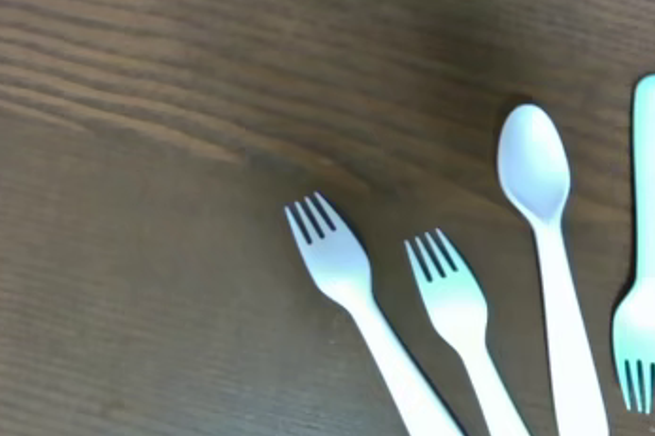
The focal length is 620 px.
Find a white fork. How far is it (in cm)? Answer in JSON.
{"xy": [640, 316], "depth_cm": 27.9}
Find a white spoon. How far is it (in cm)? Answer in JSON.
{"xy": [531, 157], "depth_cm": 28.6}
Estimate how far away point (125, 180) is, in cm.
28.8
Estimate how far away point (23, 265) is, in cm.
28.1
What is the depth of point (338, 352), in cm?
27.8
